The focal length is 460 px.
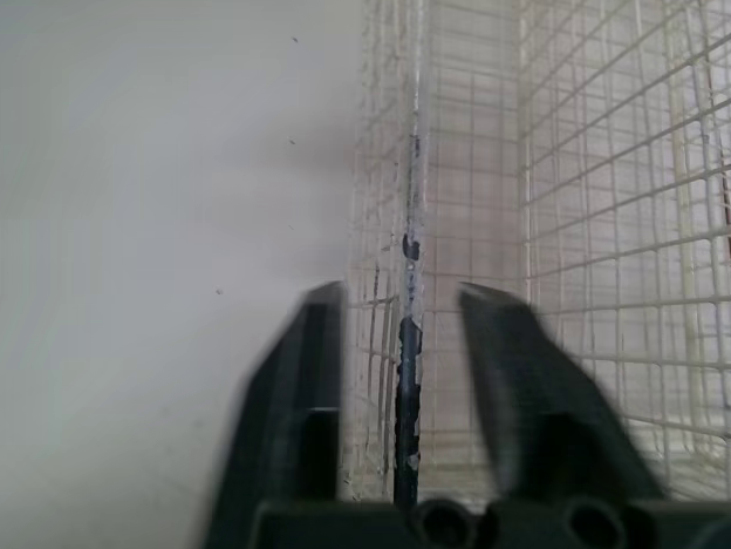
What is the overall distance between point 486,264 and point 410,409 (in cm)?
12.2

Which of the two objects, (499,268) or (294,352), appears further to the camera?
(499,268)

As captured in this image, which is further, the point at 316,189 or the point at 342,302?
the point at 316,189

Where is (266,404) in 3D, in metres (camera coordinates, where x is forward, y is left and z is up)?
(0.067, 0.015, -0.019)

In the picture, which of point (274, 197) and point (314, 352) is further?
point (274, 197)

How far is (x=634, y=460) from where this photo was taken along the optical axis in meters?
0.062

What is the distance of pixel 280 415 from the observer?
0.214 ft

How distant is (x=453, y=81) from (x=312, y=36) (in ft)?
0.206

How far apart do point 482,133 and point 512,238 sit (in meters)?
0.048

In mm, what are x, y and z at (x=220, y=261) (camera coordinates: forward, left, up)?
(166, 53, 5)

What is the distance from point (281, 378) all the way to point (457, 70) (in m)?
0.176

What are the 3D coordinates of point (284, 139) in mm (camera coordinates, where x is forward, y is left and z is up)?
(176, 32, 52)

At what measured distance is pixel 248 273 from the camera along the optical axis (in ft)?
0.547

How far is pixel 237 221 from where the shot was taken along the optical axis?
0.554 ft

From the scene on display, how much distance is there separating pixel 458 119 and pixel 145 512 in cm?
19.0

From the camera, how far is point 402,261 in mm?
82

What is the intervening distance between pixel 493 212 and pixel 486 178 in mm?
15

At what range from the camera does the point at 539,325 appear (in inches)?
3.17

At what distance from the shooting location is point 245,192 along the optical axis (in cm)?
17.1

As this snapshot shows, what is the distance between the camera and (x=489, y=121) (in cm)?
20.1

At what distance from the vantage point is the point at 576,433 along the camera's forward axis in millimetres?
65
